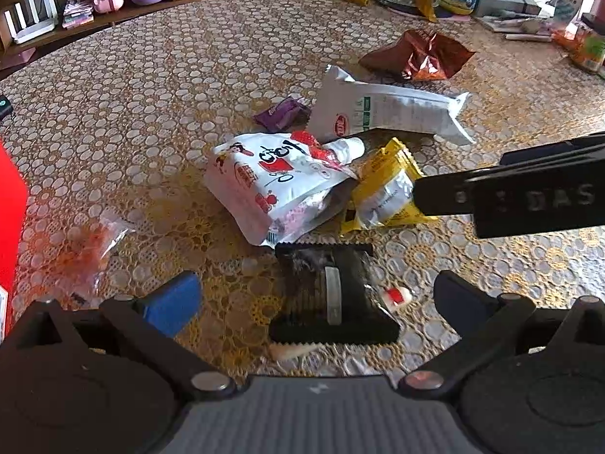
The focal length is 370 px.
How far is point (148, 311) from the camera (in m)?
0.097
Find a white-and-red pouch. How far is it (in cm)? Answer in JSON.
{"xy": [278, 184], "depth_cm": 20.5}
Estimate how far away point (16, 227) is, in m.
0.200
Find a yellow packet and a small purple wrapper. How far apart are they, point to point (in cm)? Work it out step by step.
Yellow packet: at (385, 189), depth ≈ 21.1 cm
Small purple wrapper: at (281, 113), depth ≈ 29.5 cm
Offset in the image plane ≈ 9.3 cm
Depth offset = 29.5 - 21.1 = 8.4 cm
Total distance = sqrt(offset in the image plane^2 + depth offset^2) = sqrt(9.3^2 + 8.4^2) = 12.5 cm
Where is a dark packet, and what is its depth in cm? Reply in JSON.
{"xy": [332, 296], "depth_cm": 15.6}
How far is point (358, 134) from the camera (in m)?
0.293
